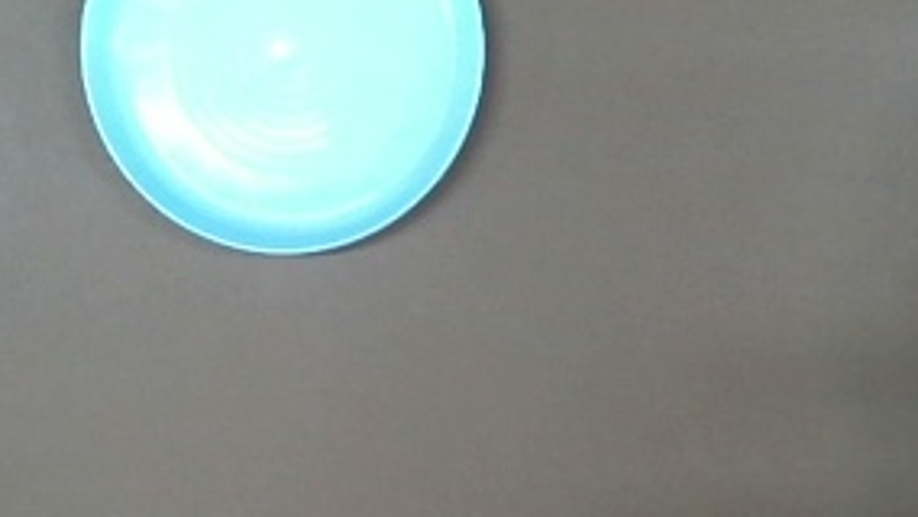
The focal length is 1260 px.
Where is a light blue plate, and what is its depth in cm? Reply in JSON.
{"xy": [282, 11], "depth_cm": 58.6}
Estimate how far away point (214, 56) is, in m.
0.588
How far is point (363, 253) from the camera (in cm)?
60.1
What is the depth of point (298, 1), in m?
0.586
